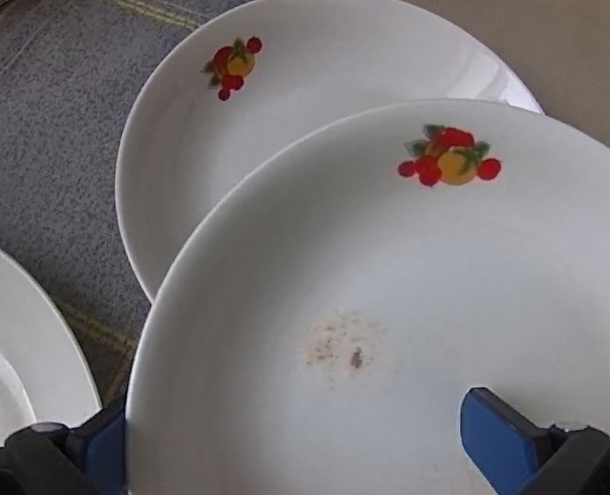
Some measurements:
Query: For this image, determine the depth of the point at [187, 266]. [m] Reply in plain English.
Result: In camera coordinates, the point at [187, 266] has a depth of 0.130 meters.
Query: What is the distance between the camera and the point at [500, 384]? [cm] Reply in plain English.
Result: In camera coordinates, the point at [500, 384] has a depth of 15.4 centimeters.
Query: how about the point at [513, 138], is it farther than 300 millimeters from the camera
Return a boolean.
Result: false
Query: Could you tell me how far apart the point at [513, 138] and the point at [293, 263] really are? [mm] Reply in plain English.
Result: A straight line from the point at [513, 138] to the point at [293, 263] would be 69 millimeters long.
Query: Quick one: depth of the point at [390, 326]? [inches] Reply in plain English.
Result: From where the picture was taken, the point at [390, 326] is about 6.0 inches away.
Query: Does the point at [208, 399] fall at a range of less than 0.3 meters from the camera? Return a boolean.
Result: true
